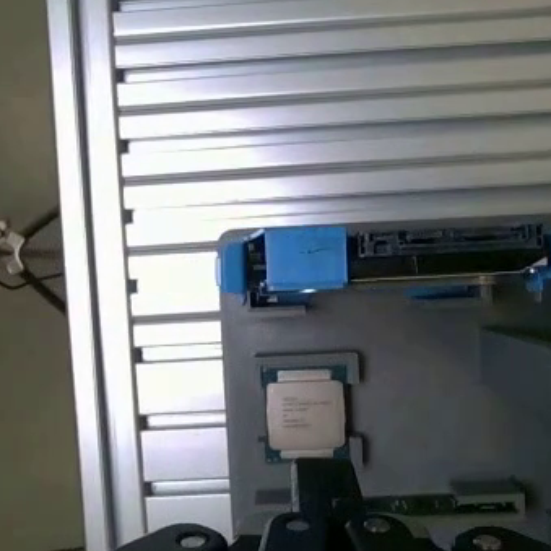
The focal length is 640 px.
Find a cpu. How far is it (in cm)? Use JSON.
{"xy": [304, 415], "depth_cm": 34.5}
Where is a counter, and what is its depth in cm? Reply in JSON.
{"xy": [403, 64], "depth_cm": 35.7}
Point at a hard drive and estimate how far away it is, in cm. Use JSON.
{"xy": [403, 247], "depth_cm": 20.8}
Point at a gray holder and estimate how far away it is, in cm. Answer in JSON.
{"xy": [452, 421], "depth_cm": 35.8}
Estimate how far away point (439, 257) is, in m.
0.208
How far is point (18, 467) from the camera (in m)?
1.223
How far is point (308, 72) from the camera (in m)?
0.359
